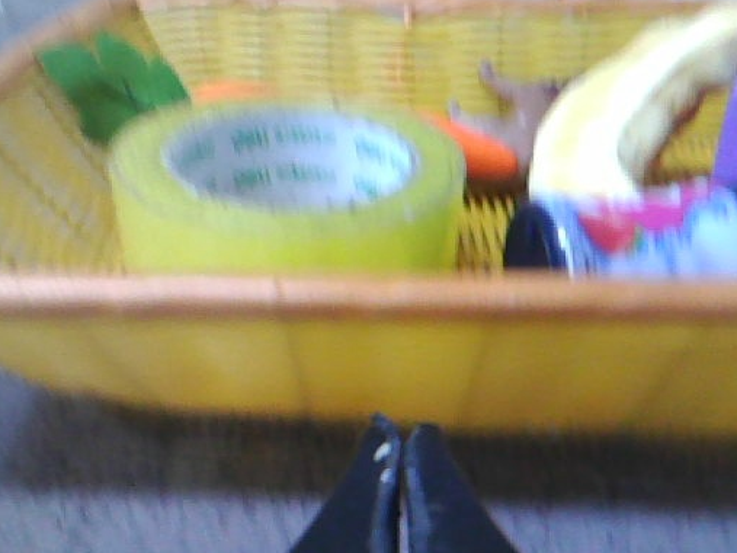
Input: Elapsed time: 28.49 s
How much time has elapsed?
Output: 28.49 s
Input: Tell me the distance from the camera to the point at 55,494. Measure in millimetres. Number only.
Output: 193
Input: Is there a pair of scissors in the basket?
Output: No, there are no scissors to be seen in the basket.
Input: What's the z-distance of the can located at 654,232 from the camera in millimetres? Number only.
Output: 209
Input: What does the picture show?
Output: A blurry view of a yellow basket holding a roll of tape, a banana, a carrot-like orange item and a printed cylindrical container, with dark gripper tips in front.
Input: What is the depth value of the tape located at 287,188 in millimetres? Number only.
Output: 276
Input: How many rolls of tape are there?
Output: One roll
